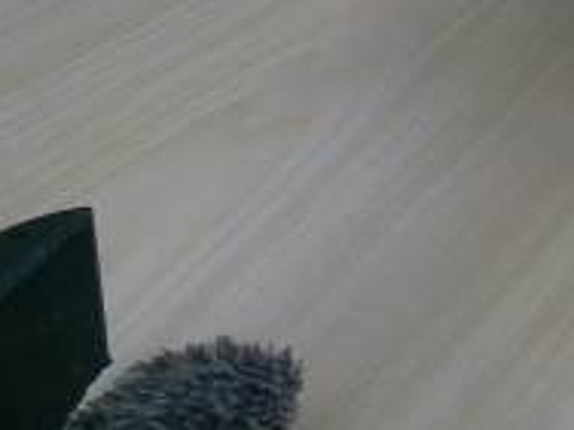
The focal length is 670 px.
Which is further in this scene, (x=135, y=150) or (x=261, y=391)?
(x=135, y=150)

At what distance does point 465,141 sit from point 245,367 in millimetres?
117

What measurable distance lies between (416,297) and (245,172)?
67mm

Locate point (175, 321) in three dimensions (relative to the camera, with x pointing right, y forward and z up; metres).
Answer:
(-0.028, 0.177, -0.028)

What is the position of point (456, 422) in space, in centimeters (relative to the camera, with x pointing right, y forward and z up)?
(4.1, 16.0, -5.0)

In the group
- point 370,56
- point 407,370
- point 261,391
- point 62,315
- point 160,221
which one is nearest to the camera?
point 62,315

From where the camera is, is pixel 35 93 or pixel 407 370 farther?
pixel 35 93

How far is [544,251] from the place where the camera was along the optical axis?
19.1 cm

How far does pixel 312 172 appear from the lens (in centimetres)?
21.0

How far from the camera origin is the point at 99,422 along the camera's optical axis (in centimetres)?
13.6

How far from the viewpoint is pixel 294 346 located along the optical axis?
0.173m

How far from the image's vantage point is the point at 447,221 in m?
0.198

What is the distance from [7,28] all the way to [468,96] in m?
0.172

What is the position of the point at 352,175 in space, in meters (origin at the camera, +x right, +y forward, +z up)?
(0.021, 0.208, 0.013)

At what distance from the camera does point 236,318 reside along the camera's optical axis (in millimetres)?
178

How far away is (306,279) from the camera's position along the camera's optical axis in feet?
0.608

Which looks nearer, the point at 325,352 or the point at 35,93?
the point at 325,352

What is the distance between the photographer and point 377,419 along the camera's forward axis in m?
0.160

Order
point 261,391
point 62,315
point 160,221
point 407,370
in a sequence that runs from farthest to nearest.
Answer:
point 160,221, point 407,370, point 261,391, point 62,315

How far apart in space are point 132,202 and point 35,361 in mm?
127

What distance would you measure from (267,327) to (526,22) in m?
0.171

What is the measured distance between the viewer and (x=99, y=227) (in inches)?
7.73

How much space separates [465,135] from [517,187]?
0.027 metres
